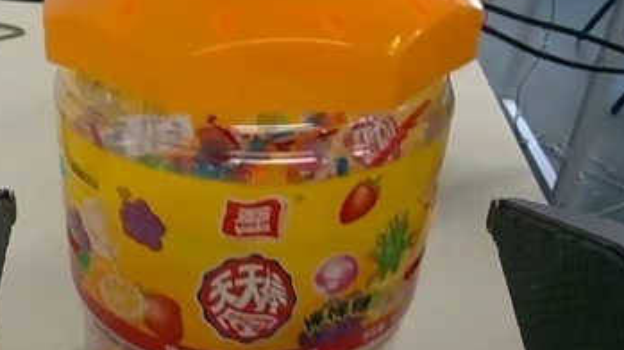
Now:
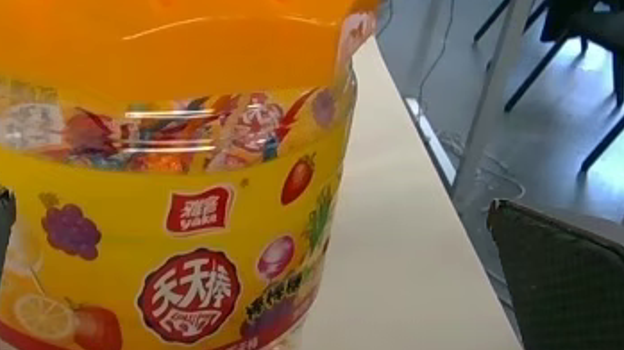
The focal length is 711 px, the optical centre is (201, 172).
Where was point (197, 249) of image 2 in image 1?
[251, 254]
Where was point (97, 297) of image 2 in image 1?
[162, 286]
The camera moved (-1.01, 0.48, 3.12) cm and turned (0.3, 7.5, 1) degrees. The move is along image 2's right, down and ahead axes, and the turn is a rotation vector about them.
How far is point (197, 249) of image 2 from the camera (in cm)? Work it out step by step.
In image 1: (251, 254)
Lens distortion: small
Corrected for the turn = (251, 254) rotated by (-0.3, -7.5, -1) degrees = (159, 258)
Parallax in x = 159 − 197 = -38 px
Pixels from centre = 159 − 201 = -42 px
Depth = (focal length × move right − pixels from centre × move ahead) ÷ parallax = (711 × (-1.01) − (-42) × 3.12) ÷ (-38) = (-718.11 − (-131.04)) ÷ (-38) = -587.07 ÷ (-38) = 15.4 cm
